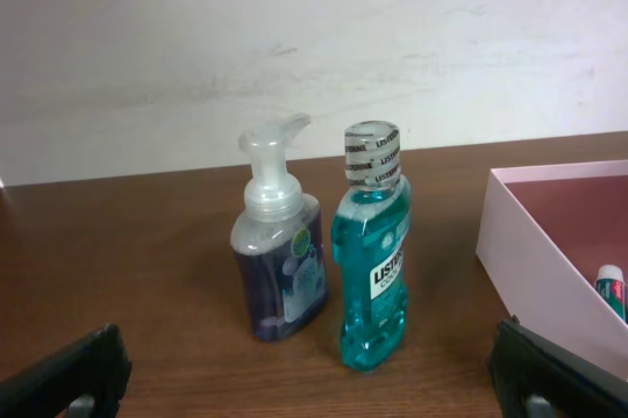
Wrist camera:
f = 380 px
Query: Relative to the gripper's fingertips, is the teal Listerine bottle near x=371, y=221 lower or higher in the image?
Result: Higher
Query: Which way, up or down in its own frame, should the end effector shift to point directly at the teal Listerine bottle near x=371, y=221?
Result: Down
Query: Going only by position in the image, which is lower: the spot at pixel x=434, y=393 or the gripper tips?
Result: The spot at pixel x=434, y=393
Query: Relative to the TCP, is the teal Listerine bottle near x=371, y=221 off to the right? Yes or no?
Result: Yes
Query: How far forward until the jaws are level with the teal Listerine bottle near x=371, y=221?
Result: 11.6 centimeters
